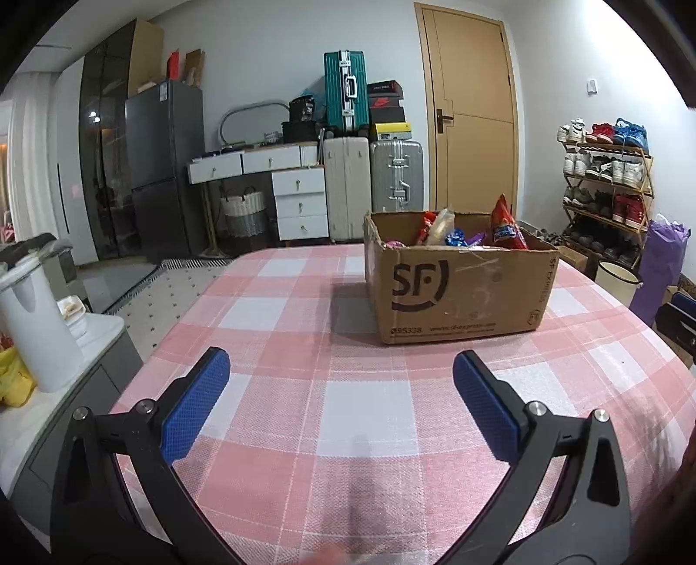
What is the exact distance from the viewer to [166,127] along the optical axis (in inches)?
66.55

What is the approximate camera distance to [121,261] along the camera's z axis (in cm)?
232.2

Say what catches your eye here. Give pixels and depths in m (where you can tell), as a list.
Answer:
- red bag (504,227): 0.298 m
- checked cloth (279,347): 0.319 m
- shoe rack (609,174)
- white kettle (36,322)
- side counter (65,404)
- snacks (455,236)

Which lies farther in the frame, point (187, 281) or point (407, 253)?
point (187, 281)

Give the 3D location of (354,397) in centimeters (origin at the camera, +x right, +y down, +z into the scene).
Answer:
(1.3, 12.0, 24.2)

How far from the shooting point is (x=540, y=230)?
7.484ft

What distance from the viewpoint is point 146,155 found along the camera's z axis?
1792 mm

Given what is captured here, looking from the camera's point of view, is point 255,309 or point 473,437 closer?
point 473,437

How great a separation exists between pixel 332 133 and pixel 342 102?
28.2 centimetres

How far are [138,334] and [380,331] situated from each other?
1.62 m

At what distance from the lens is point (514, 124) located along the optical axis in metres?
2.40

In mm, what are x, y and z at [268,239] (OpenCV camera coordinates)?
(-653, -319, 2347)

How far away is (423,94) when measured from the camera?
227.1 cm

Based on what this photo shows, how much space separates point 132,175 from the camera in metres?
1.88

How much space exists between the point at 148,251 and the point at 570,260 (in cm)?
373.2

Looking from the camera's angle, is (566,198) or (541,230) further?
(541,230)

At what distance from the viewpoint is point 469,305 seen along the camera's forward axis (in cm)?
27.4

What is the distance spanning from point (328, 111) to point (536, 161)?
2.52m
